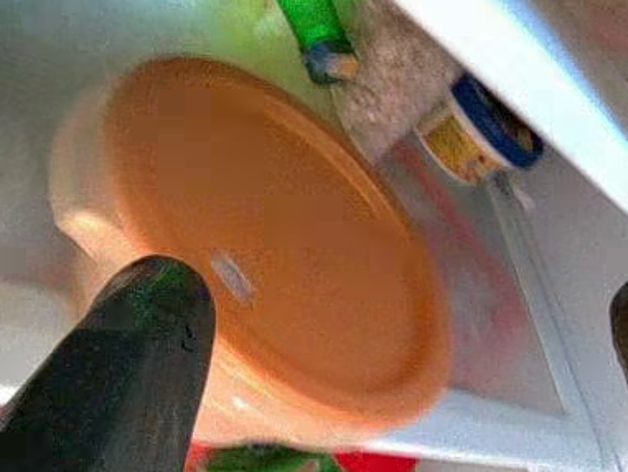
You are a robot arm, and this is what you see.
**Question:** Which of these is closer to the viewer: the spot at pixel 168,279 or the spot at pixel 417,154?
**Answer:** The spot at pixel 168,279.

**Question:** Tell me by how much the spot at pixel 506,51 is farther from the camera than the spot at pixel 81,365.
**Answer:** 39 mm.

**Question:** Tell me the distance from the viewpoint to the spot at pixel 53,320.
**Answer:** 188 mm.

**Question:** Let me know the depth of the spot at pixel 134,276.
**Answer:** 93 mm.

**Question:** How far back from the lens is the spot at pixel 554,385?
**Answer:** 410 mm.

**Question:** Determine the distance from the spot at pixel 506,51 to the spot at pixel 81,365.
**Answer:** 82 mm.

